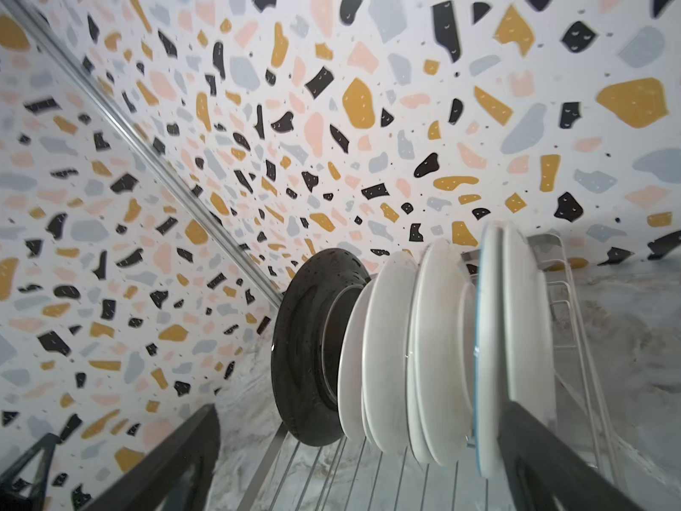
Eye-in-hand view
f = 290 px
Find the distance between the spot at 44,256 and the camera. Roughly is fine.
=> 63cm
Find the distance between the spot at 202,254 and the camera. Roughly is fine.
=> 83cm
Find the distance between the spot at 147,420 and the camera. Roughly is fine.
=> 70cm
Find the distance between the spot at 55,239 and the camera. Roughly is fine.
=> 65cm
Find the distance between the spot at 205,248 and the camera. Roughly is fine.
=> 84cm
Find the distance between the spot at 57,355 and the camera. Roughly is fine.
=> 62cm
